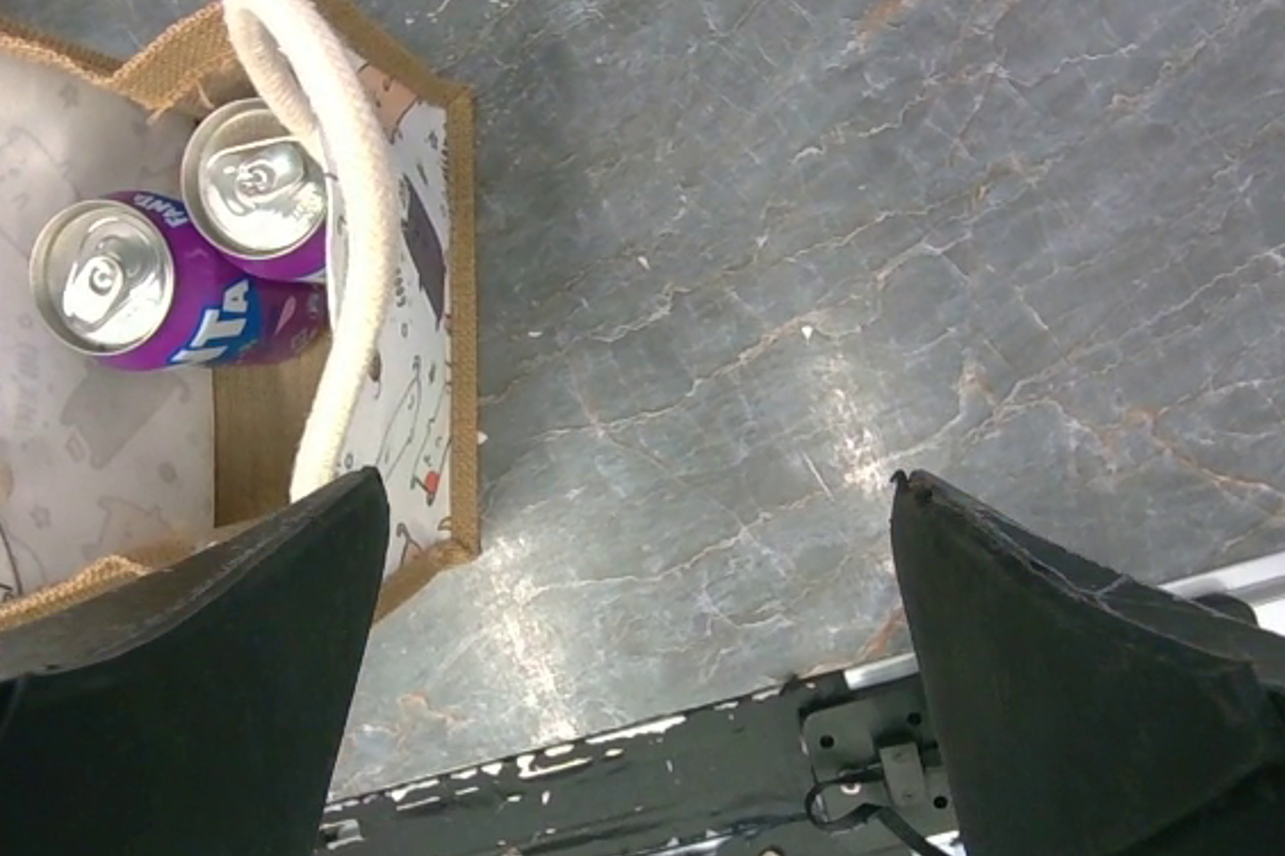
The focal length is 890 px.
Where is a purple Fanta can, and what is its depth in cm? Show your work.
Position in the image: (133, 287)
Endpoints: (128, 370), (206, 241)
Apparent size = √((206 − 128)² + (370 − 241)²) = 151 px
Real size ≈ 5.3 cm
Depth = focal length × real size / apparent size = 890 × 5.3 / 151 = 31.2 cm
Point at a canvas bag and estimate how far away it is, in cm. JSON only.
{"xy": [71, 474], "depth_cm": 32.9}
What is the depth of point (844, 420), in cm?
39.6
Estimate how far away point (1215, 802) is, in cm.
6.6
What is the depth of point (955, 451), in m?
0.392
